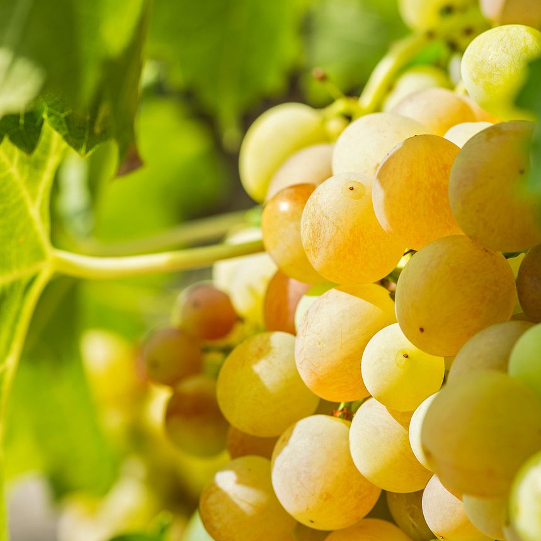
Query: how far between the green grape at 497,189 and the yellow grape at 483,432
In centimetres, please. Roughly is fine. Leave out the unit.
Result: 4
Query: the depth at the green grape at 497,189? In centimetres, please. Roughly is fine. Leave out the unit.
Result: 18
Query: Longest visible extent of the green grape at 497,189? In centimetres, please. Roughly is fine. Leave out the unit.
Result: 2
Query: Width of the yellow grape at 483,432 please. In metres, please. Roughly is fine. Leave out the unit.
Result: 0.02
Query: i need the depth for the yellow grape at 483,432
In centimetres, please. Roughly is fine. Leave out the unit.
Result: 16
